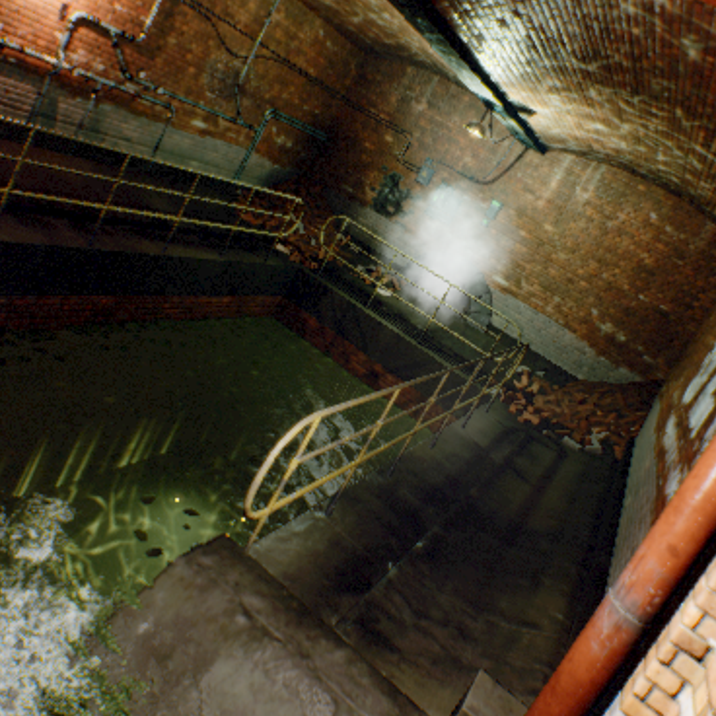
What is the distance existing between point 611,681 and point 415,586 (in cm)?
236

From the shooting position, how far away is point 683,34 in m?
4.23

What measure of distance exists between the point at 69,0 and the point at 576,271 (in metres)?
9.63

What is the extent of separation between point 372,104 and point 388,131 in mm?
778

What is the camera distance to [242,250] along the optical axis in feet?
37.8

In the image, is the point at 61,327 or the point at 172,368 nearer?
the point at 61,327

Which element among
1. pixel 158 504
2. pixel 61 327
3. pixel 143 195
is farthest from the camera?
pixel 158 504

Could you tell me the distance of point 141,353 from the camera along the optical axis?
10.4m

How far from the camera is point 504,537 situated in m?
6.24

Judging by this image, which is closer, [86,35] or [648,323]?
[86,35]

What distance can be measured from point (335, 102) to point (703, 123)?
9.75m

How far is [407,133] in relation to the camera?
13511mm

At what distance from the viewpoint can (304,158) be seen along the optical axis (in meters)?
14.4

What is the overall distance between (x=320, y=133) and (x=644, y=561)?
13.2m

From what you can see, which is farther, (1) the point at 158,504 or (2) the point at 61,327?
(1) the point at 158,504

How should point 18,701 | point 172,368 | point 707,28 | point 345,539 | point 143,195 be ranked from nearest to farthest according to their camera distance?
point 18,701 → point 707,28 → point 345,539 → point 143,195 → point 172,368

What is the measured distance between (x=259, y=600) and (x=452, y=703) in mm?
1314

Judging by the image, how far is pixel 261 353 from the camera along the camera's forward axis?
1310cm

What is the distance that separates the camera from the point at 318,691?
3.58m

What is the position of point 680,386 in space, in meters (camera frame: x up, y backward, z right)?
(-0.37, -8.38, 4.54)

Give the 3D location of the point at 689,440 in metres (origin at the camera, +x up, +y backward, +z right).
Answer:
(-0.71, -5.26, 2.92)

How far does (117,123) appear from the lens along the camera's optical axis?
399 inches

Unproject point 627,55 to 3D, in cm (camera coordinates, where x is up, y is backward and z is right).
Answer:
(288, -536, 255)
